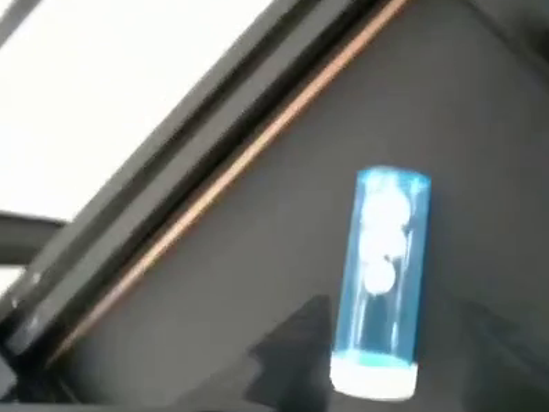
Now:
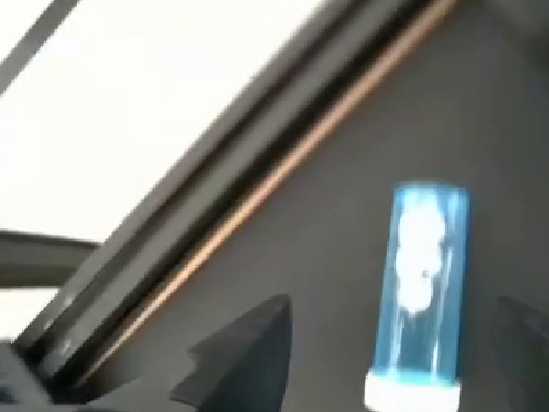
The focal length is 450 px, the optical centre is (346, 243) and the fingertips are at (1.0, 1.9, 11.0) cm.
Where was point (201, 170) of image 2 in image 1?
[174, 142]
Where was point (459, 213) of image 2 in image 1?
[421, 199]
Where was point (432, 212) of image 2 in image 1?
[395, 197]
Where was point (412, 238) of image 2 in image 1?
[376, 222]
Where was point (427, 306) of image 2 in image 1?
[389, 289]
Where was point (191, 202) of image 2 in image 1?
[164, 175]
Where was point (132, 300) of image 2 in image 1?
[101, 277]
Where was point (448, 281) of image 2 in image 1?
[408, 264]
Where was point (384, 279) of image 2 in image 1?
[347, 260]
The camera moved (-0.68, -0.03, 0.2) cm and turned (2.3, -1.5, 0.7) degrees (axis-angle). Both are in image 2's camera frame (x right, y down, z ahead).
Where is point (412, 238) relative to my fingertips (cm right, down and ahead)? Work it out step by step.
Match in image 1: (376, 222)
Lens distortion: small
Without the rotation = (376, 222) rotated by (-2.3, 1.5, -0.7) degrees = (388, 240)
Parallax in x = 388 − 412 = -24 px
Pixels from centre = 388 − 346 = 42 px
Depth = (focal length × move right − pixels from centre × move ahead) ÷ parallax = (450 × (-0.68) − 42 × 0.2) ÷ (-24) = (-306 − 8.4) ÷ (-24) = -314.4 ÷ (-24) = 13.1 cm
Right of the camera = (x − centre x) × depth ÷ focal length = (412 − 346) × 13.1 ÷ 450 = 1.9 cm
Down from the camera = (y − centre y) × depth ÷ focal length = (238 − 243) × 13.1 ÷ 450 = -0.1 cm
From the fingertips = (right, down, depth) − fingertips = (1.9, -0.1, 13.1) − (1.0, 1.9, 11.0) = (0.9, -2.0, 2.1) cm
If I closed now, would that point be between the fingertips? no
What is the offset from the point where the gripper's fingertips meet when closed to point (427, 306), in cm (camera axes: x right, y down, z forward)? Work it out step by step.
Match in image 1: (389, 289)
Lens distortion: small
Without the rotation = (389, 289) rotated by (-2.3, 1.5, -0.7) degrees = (402, 307)
Parallax in x = 402 − 427 = -25 px
Pixels from centre = 402 − 346 = 56 px
Depth = (focal length × move right − pixels from centre × move ahead) ÷ parallax = (450 × (-0.68) − 56 × 0.2) ÷ (-25) = (-306 − 11.2) ÷ (-25) = -317.2 ÷ (-25) = 12.7 cm
Right of the camera = (x − centre x) × depth ÷ focal length = (427 − 346) × 12.7 ÷ 450 = 2.3 cm
Down from the camera = (y − centre y) × depth ÷ focal length = (306 − 243) × 12.7 ÷ 450 = 1.8 cm
From the fingertips = (right, down, depth) − fingertips = (2.3, 1.8, 12.7) − (1.0, 1.9, 11.0) = (1.3, -0.1, 1.7) cm
If I closed now, would that point be between the fingertips? no
